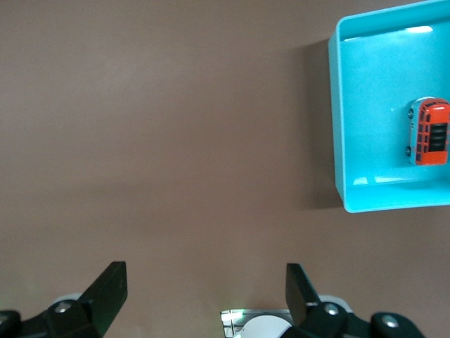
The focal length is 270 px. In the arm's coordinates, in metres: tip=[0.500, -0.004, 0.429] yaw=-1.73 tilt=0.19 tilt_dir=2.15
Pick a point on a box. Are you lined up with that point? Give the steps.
Box: pixel (337, 126)
Spot straight below the gripper: (248, 149)
Offset right in the image ~ 0.163 m
Offset up in the image ~ 0.053 m
Image right, in the arm's axes = (cos(yaw), sin(yaw)) = (cos(-1.73), sin(-1.73)) = (-0.159, -0.987)
Image up, in the arm's axes = (-sin(yaw), cos(yaw)) = (0.987, -0.159)
Move = offset right * image right + offset up * image up = 0.163 * (-0.159, -0.987) + 0.053 * (0.987, -0.159) = (0.026, -0.169) m
New position = tip + move = (0.500, -0.004) + (0.026, -0.169) = (0.526, -0.173) m
Length of the move = sqrt(0.026**2 + (-0.169)**2) = 0.171 m
Lined up (within 0.02 m)? 0.171 >= 0.02, so no
